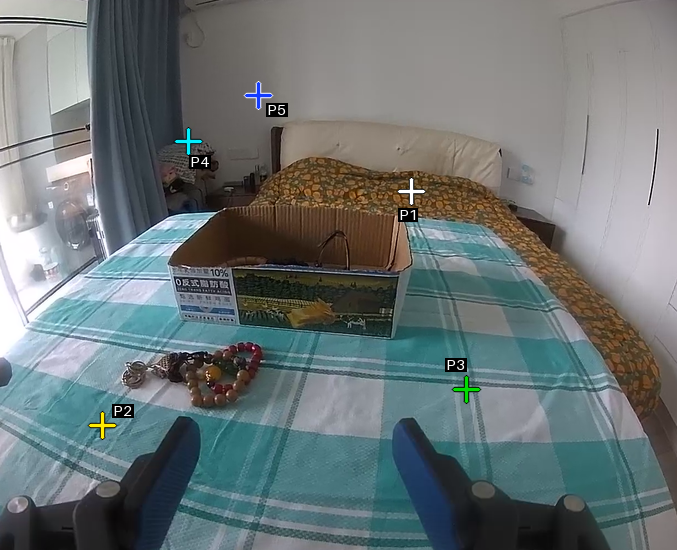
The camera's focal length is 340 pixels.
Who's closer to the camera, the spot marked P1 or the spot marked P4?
the spot marked P1

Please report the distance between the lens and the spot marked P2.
0.23 m

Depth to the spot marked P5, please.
2.22 m

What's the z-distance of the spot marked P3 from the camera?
0.31 m

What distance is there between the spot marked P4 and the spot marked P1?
1.76 m

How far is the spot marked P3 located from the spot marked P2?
0.35 m

